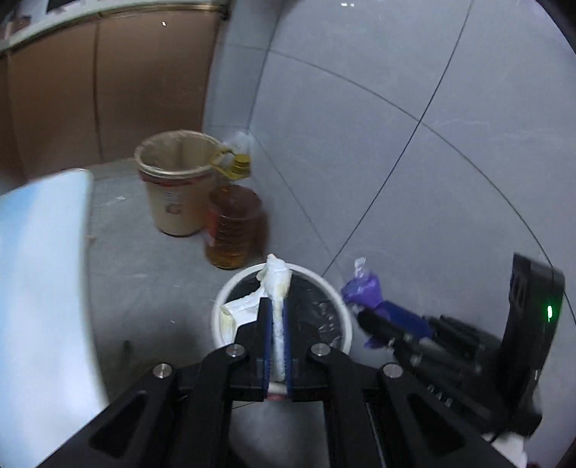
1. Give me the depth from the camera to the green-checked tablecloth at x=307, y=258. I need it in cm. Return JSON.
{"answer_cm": null}
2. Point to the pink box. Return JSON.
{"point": null}
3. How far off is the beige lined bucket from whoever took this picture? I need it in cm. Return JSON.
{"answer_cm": 60.7}
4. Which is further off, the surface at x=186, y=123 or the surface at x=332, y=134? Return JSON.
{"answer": "surface at x=186, y=123"}
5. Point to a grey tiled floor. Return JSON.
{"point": [135, 253]}
